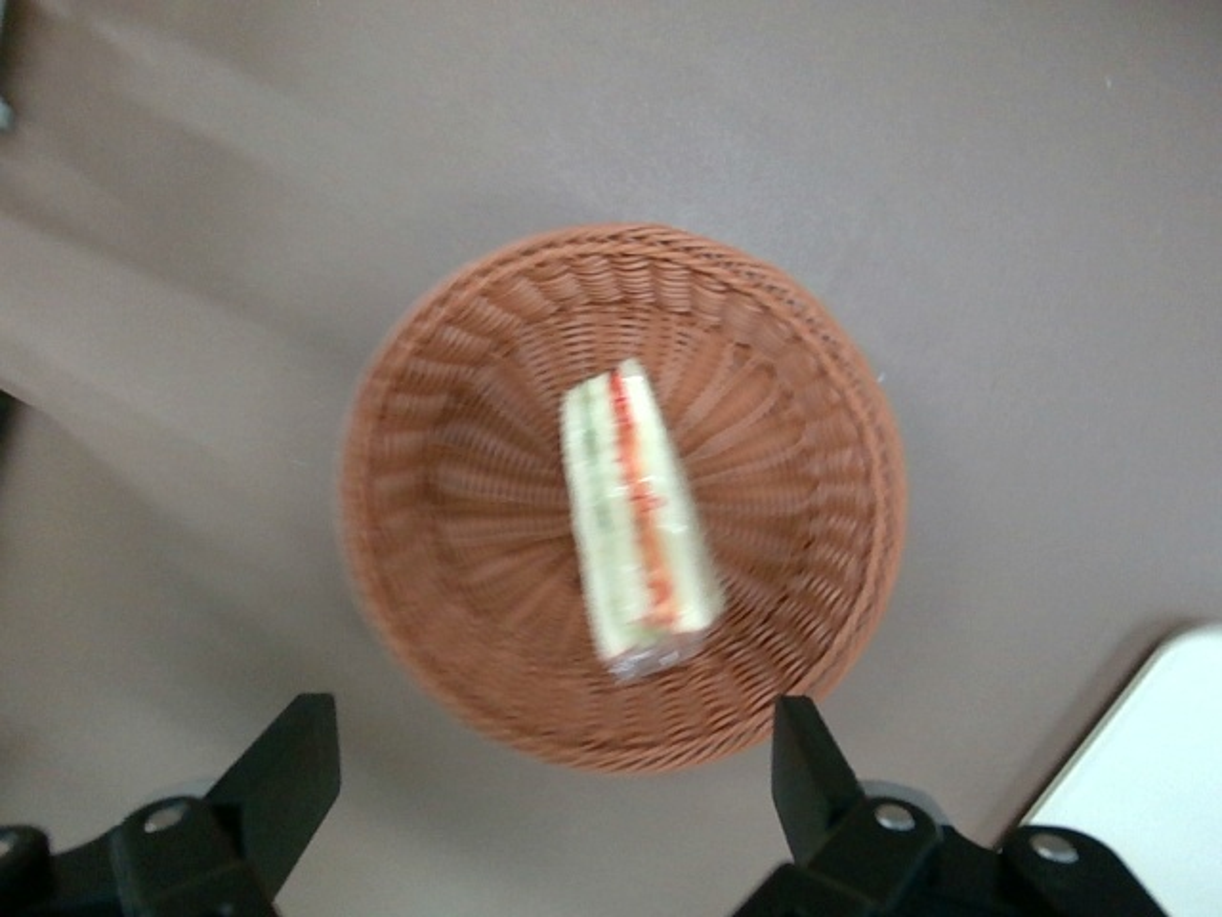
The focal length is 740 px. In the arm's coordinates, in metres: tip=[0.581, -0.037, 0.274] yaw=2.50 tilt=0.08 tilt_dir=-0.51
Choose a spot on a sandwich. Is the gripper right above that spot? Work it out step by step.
Sandwich: pixel (638, 516)
Spot straight below the gripper: (618, 515)
Offset right in the picture ~ 0.009 m
Offset up in the picture ~ -0.001 m
Picture right, in the arm's axes = (cos(yaw), sin(yaw)) = (cos(2.50), sin(2.50)) = (-0.801, 0.598)
Picture up, in the arm's axes = (-sin(yaw), cos(yaw)) = (-0.598, -0.801)
Move = offset right * picture right + offset up * picture up = 0.009 * (-0.801, 0.598) + (-0.001) * (-0.598, -0.801) = (-0.007, 0.006) m
Target = tip + move = (0.581, -0.037) + (-0.007, 0.006) = (0.574, -0.031) m
Length of the move = sqrt((-0.007)**2 + 0.006**2) = 0.009 m
Lined up (within 0.02 m)? 0.009 < 0.02, so yes
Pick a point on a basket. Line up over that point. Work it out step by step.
Basket: pixel (449, 402)
Spot straight below the gripper: (618, 515)
Offset right in the picture ~ -0.099 m
Offset up in the picture ~ 0.045 m
Picture right, in the arm's axes = (cos(yaw), sin(yaw)) = (cos(2.50), sin(2.50)) = (-0.801, 0.598)
Picture up, in the arm's axes = (-sin(yaw), cos(yaw)) = (-0.598, -0.801)
Move = offset right * picture right + offset up * picture up = -0.099 * (-0.801, 0.598) + 0.045 * (-0.598, -0.801) = (0.052, -0.095) m
Target = tip + move = (0.581, -0.037) + (0.052, -0.095) = (0.633, -0.132) m
Length of the move = sqrt(0.052**2 + (-0.095)**2) = 0.108 m
Already lined up (within 0.02 m)? 0.108 >= 0.02, so no
